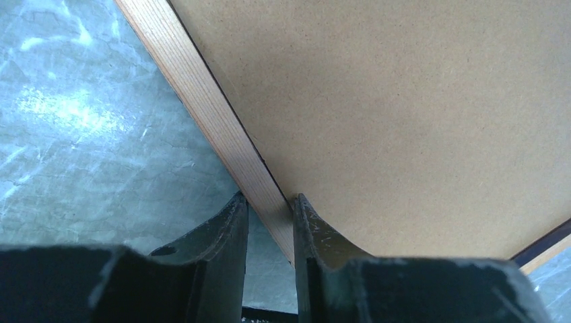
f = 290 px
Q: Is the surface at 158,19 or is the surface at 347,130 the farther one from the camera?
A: The surface at 347,130.
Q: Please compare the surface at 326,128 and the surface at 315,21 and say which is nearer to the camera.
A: The surface at 315,21.
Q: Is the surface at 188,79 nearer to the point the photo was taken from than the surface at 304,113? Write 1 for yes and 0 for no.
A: 1
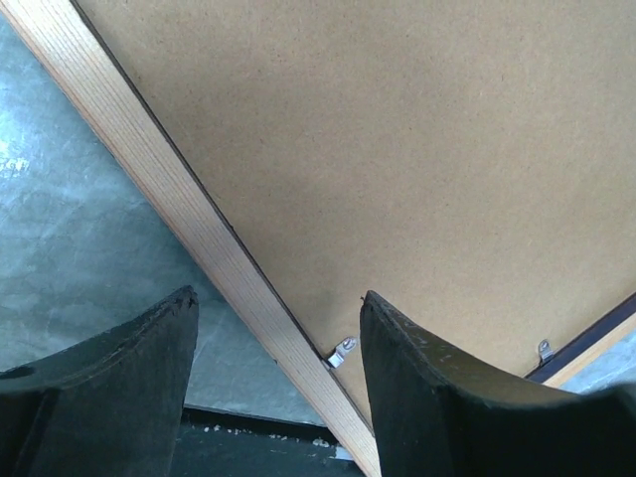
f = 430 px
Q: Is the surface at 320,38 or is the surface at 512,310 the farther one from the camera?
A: The surface at 512,310.
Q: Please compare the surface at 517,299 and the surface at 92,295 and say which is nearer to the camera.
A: The surface at 92,295.
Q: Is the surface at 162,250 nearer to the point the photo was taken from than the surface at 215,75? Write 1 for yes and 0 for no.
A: 0
